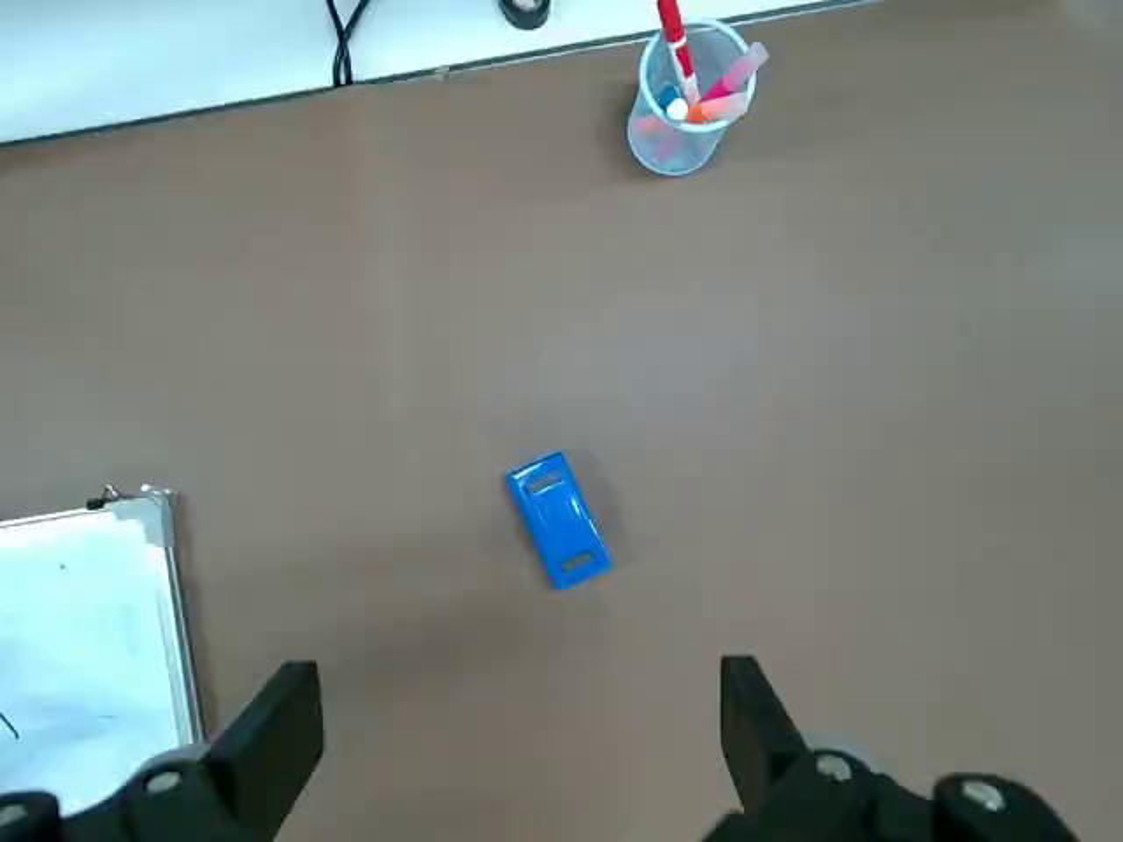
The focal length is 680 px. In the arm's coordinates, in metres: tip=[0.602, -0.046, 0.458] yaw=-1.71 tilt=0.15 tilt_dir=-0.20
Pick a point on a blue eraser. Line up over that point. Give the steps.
Blue eraser: at (544, 486)
Going straight down, the gripper lands at: (551, 508)
Error right in the image ≈ -0.005 m
Error up in the image ≈ 0.019 m
Image right, in the arm's axes = (cos(yaw), sin(yaw)) = (cos(-1.71), sin(-1.71)) = (-0.139, -0.990)
Image up, in the arm's axes = (-sin(yaw), cos(yaw)) = (0.990, -0.139)
Move = error right * image right + error up * image up = -0.005 * (-0.139, -0.990) + 0.019 * (0.990, -0.139) = (0.020, 0.002) m
New position = tip + move = (0.602, -0.046) + (0.020, 0.002) = (0.622, -0.044) m
Length of the move = sqrt(0.020^2 + 0.002^2) = 0.02010 m
Lined up before the move (within 0.02 m)? 0.02010 >= 0.02, so no
